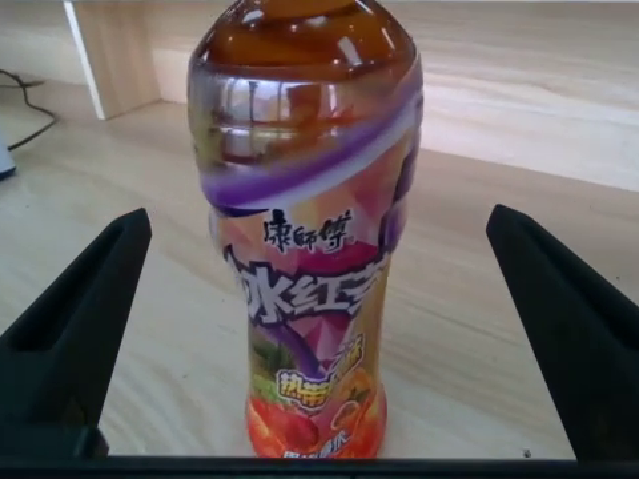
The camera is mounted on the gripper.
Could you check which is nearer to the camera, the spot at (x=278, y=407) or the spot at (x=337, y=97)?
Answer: The spot at (x=337, y=97).
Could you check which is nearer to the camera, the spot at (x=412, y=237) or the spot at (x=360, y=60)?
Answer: The spot at (x=360, y=60).
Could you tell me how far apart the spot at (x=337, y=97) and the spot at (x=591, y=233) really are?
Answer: 33.2 cm.
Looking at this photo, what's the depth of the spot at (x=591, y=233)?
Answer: 35.1 cm.
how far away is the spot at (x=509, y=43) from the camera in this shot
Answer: 39.5 cm.
